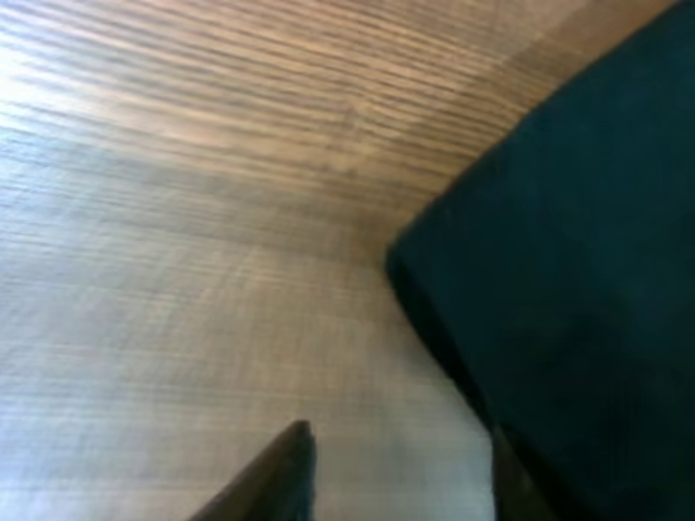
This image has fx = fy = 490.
- Does the ray from the fingers go within 30 millimetres of the dark cloth at (638, 271)? Return a boolean.
- False
- how much further forward from fingertips to the dark cloth at (638, 271)
- 65 millimetres
